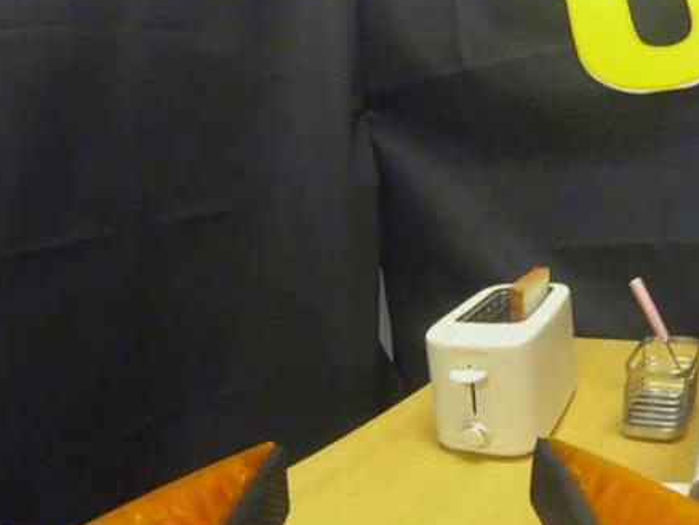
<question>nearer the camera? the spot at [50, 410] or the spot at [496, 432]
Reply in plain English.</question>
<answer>Looking at the spot at [50, 410] and the spot at [496, 432], the camera sits closer to the spot at [496, 432].</answer>
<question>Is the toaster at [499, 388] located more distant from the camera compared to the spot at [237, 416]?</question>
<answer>no</answer>
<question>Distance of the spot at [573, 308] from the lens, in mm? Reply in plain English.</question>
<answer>From where the picture was taken, the spot at [573, 308] is about 815 mm away.</answer>
